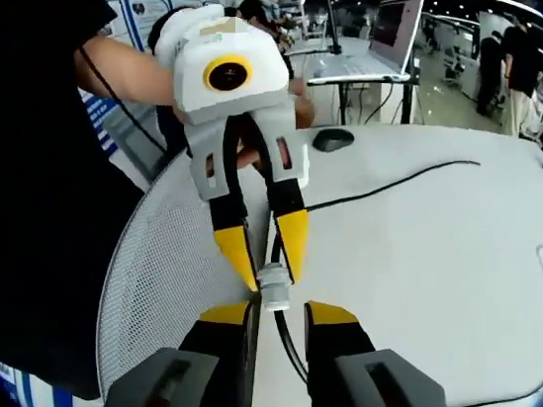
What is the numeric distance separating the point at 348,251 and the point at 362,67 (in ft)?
1.55

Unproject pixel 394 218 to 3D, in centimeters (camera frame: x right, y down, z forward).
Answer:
(20.0, 2.5, 30.1)

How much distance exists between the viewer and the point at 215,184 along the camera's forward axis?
138mm

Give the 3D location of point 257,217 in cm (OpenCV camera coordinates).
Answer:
(-2.4, 2.5, 36.8)

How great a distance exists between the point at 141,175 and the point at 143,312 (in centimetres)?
68.2

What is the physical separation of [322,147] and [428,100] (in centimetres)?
302.0

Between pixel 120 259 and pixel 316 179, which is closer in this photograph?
pixel 120 259

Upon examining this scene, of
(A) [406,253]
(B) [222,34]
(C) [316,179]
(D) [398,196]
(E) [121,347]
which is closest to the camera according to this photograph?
(B) [222,34]

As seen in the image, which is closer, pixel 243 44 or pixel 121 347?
pixel 243 44

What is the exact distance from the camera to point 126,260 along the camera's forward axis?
181mm

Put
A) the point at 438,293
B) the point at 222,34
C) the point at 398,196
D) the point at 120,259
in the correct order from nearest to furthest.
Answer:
the point at 222,34, the point at 120,259, the point at 438,293, the point at 398,196

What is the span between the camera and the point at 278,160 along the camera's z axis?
0.14m

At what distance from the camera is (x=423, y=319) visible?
186 mm

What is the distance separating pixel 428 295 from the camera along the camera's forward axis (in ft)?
0.67

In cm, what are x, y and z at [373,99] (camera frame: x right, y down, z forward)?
(106.5, -108.8, 180.7)

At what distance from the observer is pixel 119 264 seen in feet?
0.56

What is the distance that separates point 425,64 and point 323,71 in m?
5.36

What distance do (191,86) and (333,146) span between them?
0.39 metres

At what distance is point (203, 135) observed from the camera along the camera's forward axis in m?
0.14

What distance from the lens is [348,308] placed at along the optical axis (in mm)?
230

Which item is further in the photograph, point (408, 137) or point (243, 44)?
point (408, 137)

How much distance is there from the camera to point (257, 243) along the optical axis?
13.45 inches

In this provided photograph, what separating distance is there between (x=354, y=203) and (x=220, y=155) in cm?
27.0
